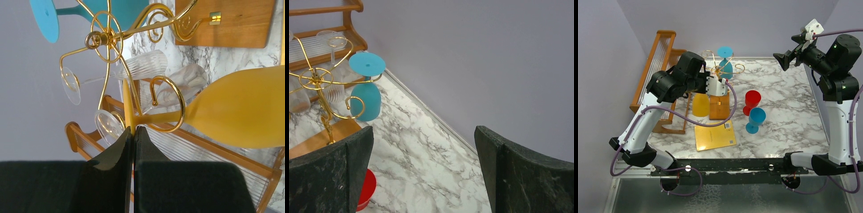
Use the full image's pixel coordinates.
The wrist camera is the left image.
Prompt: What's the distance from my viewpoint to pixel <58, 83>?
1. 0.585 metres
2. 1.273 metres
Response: 1

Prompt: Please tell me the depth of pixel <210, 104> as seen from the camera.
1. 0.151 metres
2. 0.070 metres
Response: 1

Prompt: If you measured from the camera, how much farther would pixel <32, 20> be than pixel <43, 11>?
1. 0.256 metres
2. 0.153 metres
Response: 1

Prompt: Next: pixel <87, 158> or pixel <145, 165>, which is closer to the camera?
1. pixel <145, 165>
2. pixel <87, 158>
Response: 1

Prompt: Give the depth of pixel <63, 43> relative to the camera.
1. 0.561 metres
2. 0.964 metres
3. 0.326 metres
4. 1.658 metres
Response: 1

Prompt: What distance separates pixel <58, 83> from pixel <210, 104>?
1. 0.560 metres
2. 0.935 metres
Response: 1

